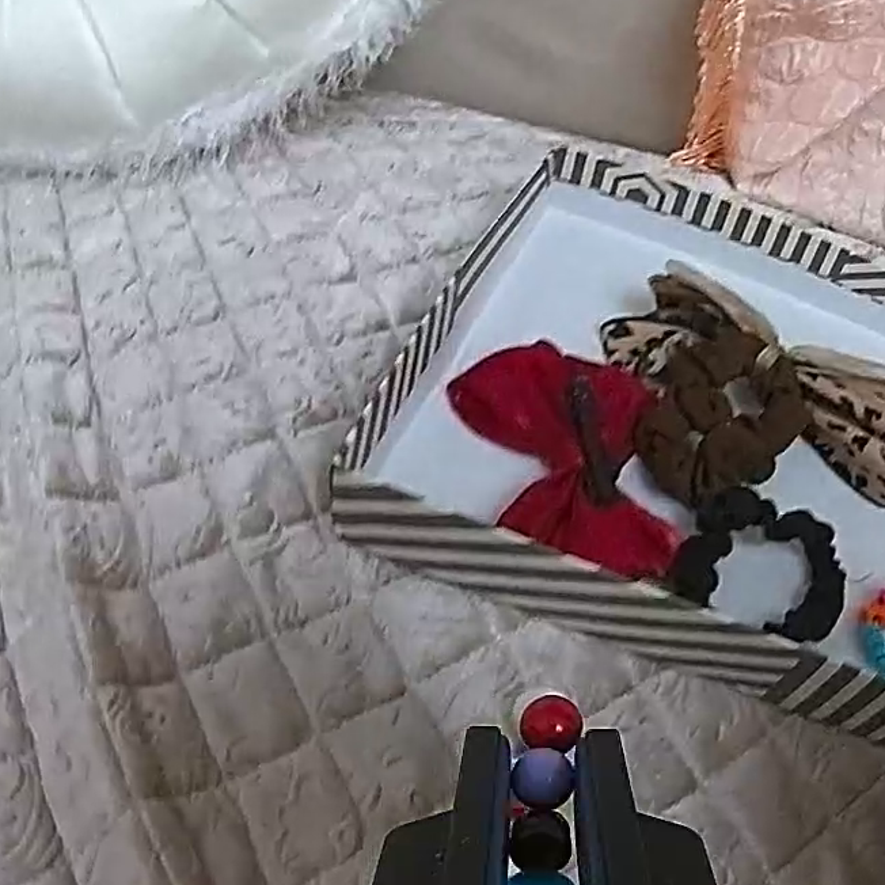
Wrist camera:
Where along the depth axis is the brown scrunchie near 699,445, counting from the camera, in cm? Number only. 28.6
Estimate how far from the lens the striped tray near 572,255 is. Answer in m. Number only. 0.369
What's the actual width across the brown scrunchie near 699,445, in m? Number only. 0.058
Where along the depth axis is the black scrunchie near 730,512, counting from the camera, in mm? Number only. 273
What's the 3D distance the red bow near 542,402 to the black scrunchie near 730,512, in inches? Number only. 3.0
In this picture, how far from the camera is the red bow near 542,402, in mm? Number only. 290
